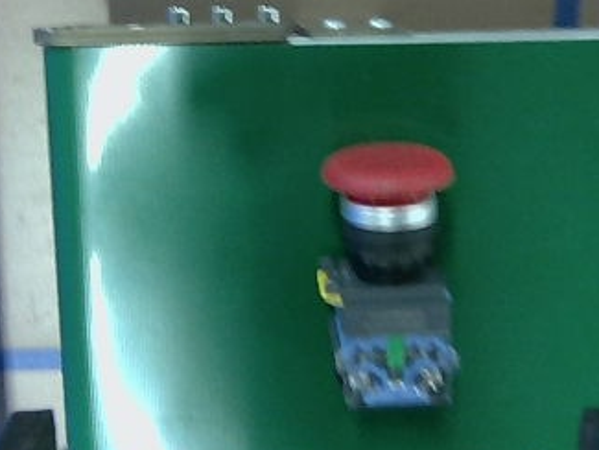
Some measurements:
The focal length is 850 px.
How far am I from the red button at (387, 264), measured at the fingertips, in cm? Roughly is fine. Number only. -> 12
